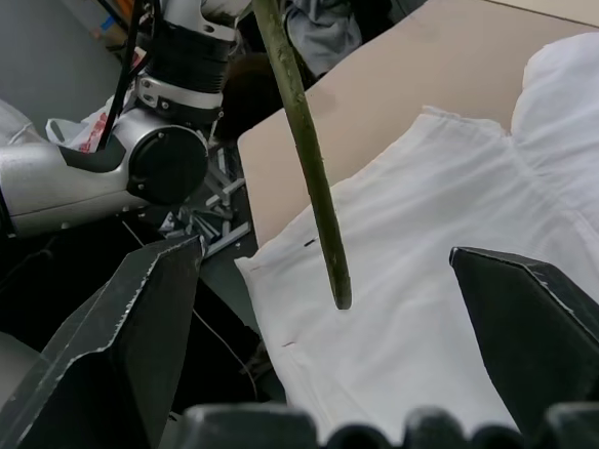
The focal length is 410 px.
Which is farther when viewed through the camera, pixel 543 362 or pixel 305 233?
pixel 305 233

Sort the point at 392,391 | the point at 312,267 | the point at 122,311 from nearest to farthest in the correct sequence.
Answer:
the point at 122,311, the point at 392,391, the point at 312,267

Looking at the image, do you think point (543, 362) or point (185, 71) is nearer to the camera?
point (543, 362)

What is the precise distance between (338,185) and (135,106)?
215 millimetres

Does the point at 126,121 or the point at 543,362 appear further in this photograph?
the point at 126,121

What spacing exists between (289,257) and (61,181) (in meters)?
0.206

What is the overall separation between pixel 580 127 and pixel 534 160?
0.128ft

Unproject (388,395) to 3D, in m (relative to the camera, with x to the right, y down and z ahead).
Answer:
(0.057, 0.109, 0.257)

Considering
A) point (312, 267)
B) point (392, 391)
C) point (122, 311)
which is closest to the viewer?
point (122, 311)

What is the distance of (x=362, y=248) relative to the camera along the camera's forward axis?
35.5cm

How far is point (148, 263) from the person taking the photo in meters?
0.073

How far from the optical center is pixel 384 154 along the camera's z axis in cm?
42.3

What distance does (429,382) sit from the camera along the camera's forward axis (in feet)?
0.812

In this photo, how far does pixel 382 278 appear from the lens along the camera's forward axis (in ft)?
1.056

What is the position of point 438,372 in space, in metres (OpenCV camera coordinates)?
(0.086, 0.091, 0.248)

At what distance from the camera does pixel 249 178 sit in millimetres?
573

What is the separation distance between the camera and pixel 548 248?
0.255 m

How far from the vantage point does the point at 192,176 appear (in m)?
0.355

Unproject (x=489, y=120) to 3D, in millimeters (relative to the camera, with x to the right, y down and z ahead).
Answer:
(173, -95, 367)

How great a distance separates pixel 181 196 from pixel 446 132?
0.842 feet

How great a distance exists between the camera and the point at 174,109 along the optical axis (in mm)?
314

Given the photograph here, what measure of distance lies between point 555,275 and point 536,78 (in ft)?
1.183

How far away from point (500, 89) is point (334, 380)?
1.033ft
